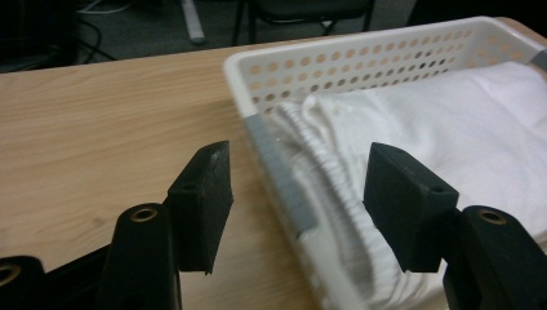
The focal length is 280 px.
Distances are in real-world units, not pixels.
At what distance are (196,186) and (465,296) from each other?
2.71 inches

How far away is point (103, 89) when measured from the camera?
0.954 ft

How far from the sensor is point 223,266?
0.20m

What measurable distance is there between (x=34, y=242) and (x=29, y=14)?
131.6 cm

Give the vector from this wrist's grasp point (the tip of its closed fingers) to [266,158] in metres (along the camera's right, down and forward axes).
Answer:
(-0.014, 0.000, 0.043)

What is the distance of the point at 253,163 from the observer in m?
0.25

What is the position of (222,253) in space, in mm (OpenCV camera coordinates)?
(-37, 71, 201)

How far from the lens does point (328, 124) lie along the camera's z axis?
0.633 ft

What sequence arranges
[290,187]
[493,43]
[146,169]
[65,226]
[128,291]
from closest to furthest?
[128,291], [290,187], [65,226], [146,169], [493,43]

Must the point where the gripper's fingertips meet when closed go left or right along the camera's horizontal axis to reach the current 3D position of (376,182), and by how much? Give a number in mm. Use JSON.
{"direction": "right", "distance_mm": 25}

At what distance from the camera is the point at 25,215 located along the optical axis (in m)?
0.20

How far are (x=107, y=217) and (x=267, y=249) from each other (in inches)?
4.85

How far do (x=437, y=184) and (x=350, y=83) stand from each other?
22.1 cm

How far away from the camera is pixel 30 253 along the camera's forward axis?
0.623ft

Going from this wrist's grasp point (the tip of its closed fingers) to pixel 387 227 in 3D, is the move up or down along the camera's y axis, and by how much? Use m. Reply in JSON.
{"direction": "down", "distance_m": 0.021}

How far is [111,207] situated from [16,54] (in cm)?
138.0

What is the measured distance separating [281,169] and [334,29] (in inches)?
59.10

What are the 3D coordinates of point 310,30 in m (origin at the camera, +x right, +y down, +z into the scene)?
(0.186, -0.634, 1.418)

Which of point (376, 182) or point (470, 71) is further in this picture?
point (470, 71)

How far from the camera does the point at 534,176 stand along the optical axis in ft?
0.60

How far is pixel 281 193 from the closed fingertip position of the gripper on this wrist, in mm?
36

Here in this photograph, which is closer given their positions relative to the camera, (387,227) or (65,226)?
(387,227)

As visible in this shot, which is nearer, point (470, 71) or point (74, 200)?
point (74, 200)

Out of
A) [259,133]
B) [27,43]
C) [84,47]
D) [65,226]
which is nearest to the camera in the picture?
[259,133]

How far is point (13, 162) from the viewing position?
0.23 metres

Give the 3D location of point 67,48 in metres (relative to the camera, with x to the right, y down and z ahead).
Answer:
(-0.925, -0.480, 1.247)

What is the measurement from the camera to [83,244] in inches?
7.76
